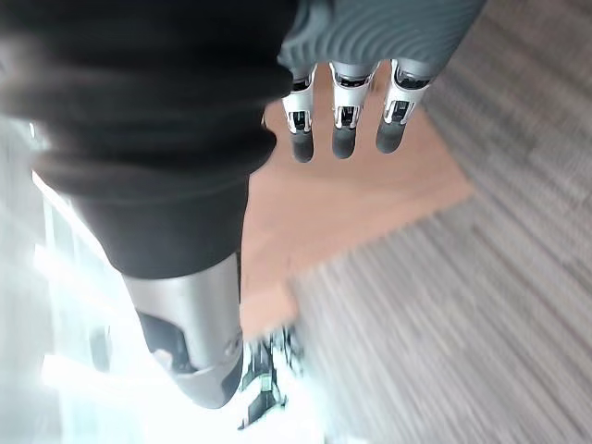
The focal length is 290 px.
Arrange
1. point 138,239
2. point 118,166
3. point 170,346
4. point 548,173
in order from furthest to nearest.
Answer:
1. point 548,173
2. point 170,346
3. point 138,239
4. point 118,166

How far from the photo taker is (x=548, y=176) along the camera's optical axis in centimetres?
68.3

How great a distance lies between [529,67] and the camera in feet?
2.00

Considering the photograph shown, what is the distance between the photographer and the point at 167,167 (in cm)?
6.8

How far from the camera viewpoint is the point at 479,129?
0.80 meters

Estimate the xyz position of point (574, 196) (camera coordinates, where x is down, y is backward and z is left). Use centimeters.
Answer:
(-8.8, -64.6, -65.2)

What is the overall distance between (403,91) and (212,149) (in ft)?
0.33

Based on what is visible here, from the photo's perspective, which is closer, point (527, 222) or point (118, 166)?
point (118, 166)

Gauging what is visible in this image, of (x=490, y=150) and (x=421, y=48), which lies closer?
(x=421, y=48)

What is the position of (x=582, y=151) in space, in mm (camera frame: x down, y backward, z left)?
(-173, -587, -611)

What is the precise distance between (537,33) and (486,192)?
0.43 m

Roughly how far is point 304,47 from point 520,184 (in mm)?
907

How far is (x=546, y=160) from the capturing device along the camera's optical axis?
0.67 meters

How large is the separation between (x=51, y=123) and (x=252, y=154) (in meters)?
0.04

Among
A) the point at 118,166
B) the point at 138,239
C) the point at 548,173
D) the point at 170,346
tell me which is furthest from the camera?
the point at 548,173

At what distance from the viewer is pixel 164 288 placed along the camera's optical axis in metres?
0.12

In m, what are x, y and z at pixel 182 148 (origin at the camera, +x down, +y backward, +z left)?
(-0.020, -0.067, 0.023)

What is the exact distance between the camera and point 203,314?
0.440 feet

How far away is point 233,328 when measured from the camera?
0.15 metres

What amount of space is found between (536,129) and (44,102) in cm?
89.0

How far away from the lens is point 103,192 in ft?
0.23

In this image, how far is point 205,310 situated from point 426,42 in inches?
4.98

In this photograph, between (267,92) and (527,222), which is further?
(527,222)
